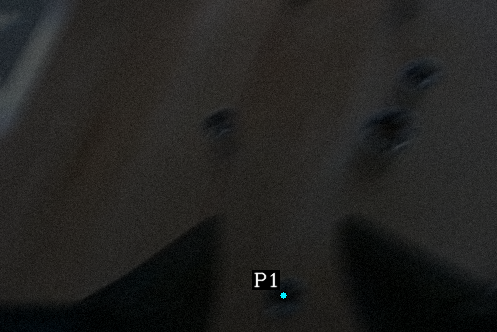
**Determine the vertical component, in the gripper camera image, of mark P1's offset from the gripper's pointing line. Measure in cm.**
2.2 cm down.

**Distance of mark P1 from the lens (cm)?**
About 11.6 cm.

